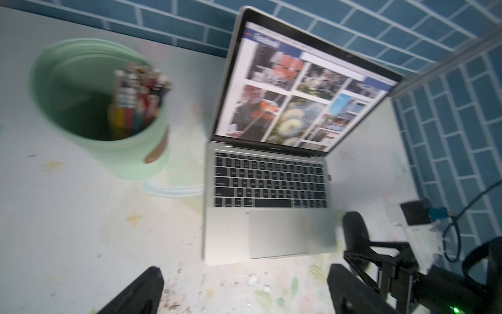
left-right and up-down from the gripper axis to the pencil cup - 18.2 cm to the left and 8.3 cm up
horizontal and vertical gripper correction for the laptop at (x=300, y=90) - 8.9 cm to the right and 6.4 cm up
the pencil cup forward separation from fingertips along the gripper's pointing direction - 14.2 cm
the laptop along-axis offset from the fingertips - 24.3 cm
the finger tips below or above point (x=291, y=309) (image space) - above
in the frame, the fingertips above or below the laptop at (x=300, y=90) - below
